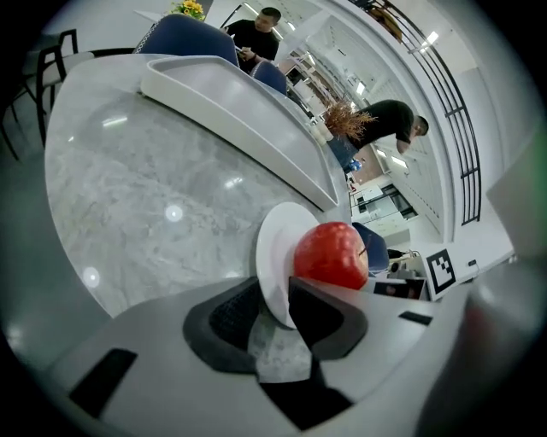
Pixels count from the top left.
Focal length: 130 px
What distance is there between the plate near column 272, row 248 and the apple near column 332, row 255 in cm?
5.6 centimetres

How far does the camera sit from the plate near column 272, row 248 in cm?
12.1 centimetres

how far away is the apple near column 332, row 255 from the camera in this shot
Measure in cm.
10.5 centimetres

